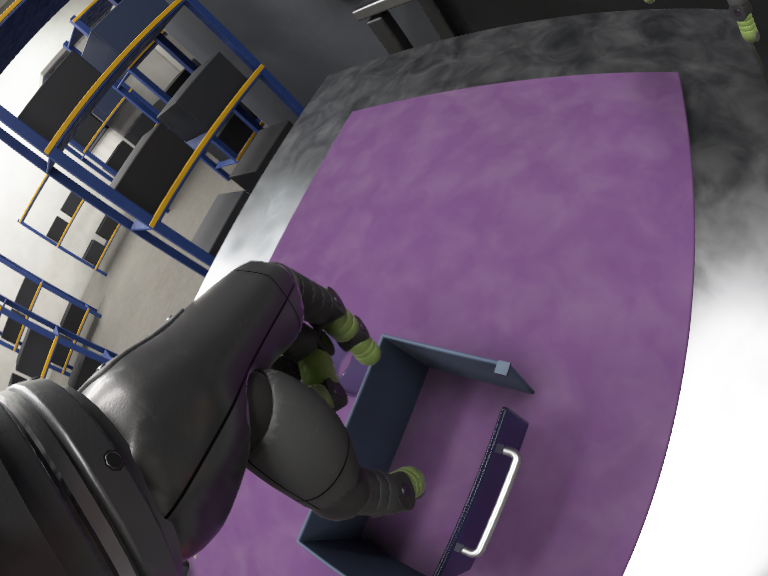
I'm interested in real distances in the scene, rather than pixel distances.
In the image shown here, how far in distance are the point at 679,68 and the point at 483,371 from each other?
0.434 metres

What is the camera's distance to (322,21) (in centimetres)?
143.5

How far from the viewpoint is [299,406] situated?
0.315ft

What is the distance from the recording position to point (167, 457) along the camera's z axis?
0.203ft

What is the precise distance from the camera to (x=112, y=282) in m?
4.051

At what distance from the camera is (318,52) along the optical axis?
1629 millimetres

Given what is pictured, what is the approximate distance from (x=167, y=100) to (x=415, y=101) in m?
2.422

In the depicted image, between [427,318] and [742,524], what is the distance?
1.048ft

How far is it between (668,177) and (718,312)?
13.3 cm

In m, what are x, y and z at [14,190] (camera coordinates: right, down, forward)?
(-5.520, -1.457, 3.908)

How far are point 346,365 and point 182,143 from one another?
1587mm

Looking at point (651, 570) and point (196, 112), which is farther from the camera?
point (196, 112)

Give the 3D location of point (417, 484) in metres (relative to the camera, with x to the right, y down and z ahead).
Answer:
(0.014, 0.084, 0.154)

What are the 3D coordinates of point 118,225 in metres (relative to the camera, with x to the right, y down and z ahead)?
(-3.592, -0.846, 4.446)

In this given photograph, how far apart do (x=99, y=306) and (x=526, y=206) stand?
204.64 inches

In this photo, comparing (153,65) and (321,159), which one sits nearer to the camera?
(321,159)

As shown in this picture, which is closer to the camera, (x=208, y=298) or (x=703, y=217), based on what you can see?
(x=208, y=298)

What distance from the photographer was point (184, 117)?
1546 millimetres

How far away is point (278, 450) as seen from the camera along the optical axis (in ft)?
0.298

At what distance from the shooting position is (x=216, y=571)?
34.8 cm

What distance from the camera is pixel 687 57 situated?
324 mm

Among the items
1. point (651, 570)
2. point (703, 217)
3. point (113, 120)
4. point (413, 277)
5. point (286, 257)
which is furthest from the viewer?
point (113, 120)

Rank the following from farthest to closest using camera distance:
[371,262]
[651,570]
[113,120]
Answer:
[113,120] → [371,262] → [651,570]
